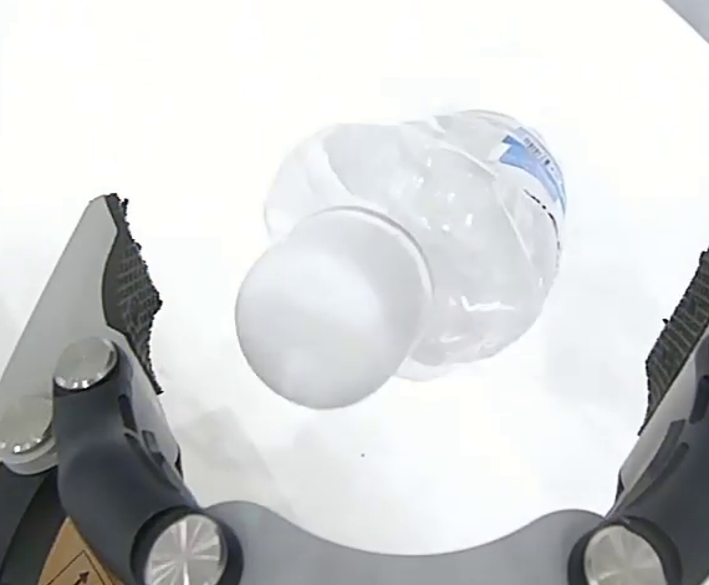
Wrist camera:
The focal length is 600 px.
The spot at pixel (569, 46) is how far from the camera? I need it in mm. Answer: 226 mm
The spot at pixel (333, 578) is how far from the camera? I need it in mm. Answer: 66 mm
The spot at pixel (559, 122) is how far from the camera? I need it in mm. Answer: 238 mm
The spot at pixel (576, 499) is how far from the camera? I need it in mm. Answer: 288 mm
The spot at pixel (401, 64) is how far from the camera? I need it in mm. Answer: 252 mm
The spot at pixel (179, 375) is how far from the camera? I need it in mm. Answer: 341 mm
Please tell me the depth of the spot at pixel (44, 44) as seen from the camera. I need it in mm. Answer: 309 mm
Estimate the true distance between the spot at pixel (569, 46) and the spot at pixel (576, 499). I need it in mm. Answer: 206 mm
